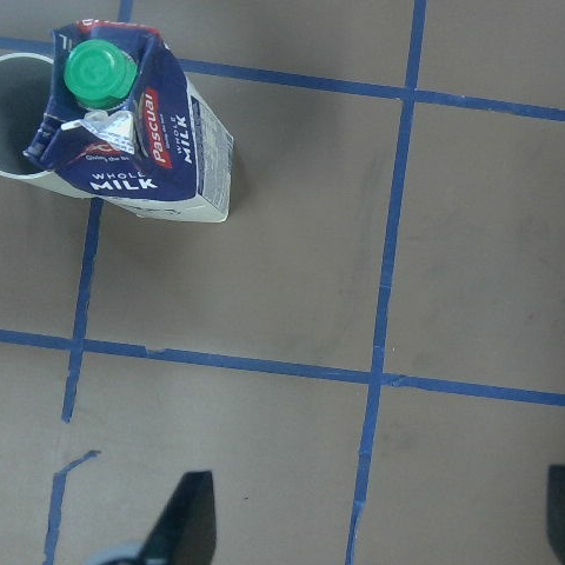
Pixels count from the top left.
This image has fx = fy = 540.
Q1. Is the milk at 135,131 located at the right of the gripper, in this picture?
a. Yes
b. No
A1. b

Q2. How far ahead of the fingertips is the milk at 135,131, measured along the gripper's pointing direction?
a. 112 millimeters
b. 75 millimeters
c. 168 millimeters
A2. a

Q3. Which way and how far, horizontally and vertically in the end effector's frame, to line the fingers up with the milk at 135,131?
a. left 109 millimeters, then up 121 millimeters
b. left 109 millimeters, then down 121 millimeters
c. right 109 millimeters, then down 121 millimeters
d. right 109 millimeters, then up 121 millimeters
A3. a

